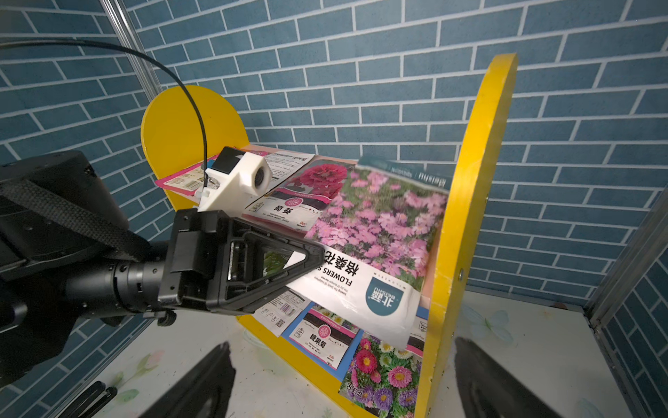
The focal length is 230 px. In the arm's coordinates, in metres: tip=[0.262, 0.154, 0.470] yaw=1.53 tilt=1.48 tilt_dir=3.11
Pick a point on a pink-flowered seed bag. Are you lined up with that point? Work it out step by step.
Pink-flowered seed bag: at (379, 224)
Going straight down, the gripper lands: below the image
Error right in the image ≈ 0.035 m
Error up in the image ≈ 0.132 m
Image right, in the arm's axes = (cos(yaw), sin(yaw)) = (cos(1.53), sin(1.53)) = (0.041, 0.999)
Image up, in the arm's axes = (-sin(yaw), cos(yaw)) = (-0.999, 0.041)
Move = error right · image right + error up · image up = 0.035 · (0.041, 0.999) + 0.132 · (-0.999, 0.041) = (-0.130, 0.040) m
Target = tip + move = (0.262, 0.154) + (-0.130, 0.040) = (0.132, 0.194) m
Length of the move = √((-0.130)² + 0.040²) = 0.136 m
Lined up (within 0.02 m)? 0.136 ≥ 0.02, so no
